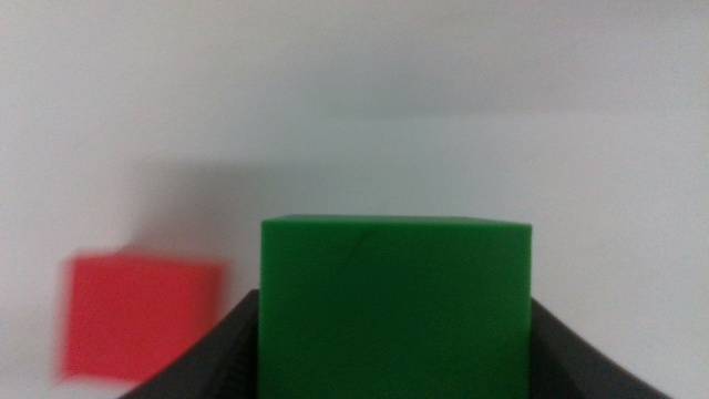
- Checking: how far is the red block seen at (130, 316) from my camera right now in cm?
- Around 19.1 centimetres.
